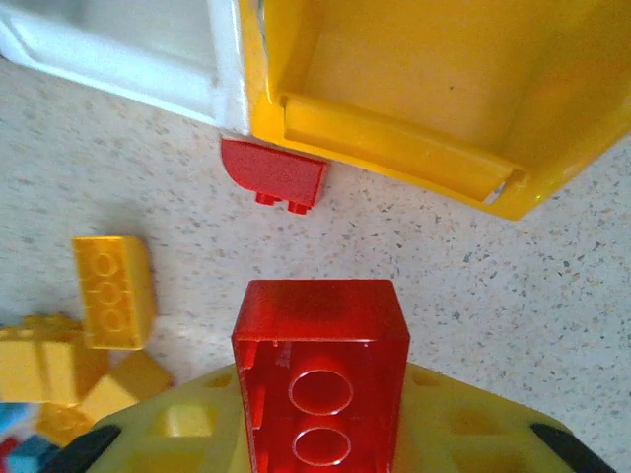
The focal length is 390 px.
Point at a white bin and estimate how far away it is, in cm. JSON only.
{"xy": [172, 63], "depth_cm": 15.4}
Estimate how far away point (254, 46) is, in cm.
12.5
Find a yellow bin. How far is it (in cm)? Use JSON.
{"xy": [483, 102], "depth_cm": 17.8}
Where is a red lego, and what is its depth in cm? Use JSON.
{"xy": [320, 345], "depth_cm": 7.2}
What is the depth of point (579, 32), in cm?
14.6
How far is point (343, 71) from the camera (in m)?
0.183
